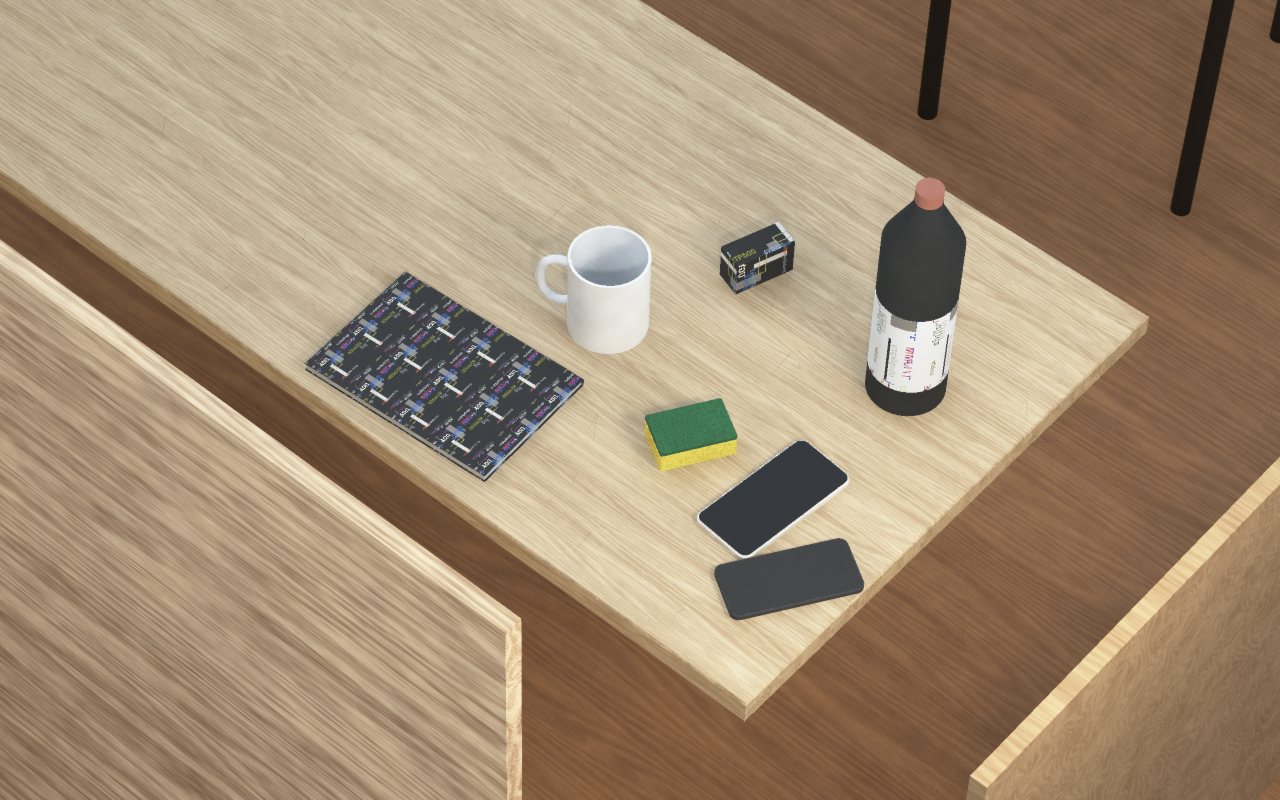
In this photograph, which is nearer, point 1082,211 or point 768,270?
point 768,270

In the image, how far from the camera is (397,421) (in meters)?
3.768

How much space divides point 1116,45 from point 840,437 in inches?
57.15

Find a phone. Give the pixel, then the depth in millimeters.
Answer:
(773, 500), 3715 millimeters

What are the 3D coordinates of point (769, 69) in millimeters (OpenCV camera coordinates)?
(183, -466, 4999)

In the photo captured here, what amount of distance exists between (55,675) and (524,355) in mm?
605

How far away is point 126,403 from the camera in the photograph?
3.225 m

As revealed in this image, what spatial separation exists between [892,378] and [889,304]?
11.0cm

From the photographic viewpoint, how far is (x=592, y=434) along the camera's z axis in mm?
3777

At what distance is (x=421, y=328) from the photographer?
3852 mm

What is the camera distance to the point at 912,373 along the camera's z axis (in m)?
3.748

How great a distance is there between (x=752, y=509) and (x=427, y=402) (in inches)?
14.60

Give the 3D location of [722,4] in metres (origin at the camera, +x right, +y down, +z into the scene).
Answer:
(0.118, -0.567, 5.080)

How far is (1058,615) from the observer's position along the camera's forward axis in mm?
4404

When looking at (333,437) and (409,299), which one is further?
(333,437)

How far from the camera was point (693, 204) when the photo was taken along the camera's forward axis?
3992mm

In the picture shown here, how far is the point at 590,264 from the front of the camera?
385.9 cm

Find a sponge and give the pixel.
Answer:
(690, 434)

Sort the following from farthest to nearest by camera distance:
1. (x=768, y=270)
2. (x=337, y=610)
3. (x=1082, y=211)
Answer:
(x=1082, y=211), (x=768, y=270), (x=337, y=610)
